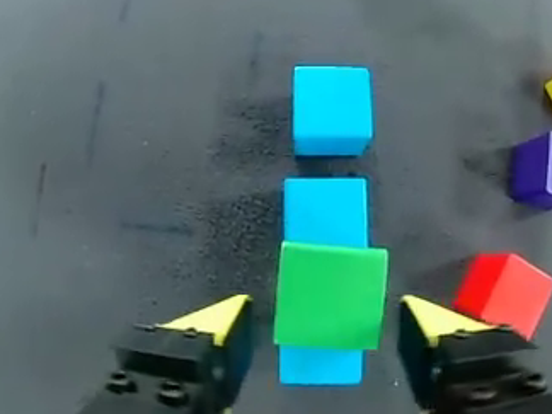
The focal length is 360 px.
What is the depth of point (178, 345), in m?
0.074
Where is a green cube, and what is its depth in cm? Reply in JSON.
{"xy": [329, 307], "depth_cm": 9.4}
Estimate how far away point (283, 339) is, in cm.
9.1
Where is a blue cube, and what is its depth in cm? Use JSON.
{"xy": [333, 97], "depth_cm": 13.8}
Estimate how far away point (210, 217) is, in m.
0.153
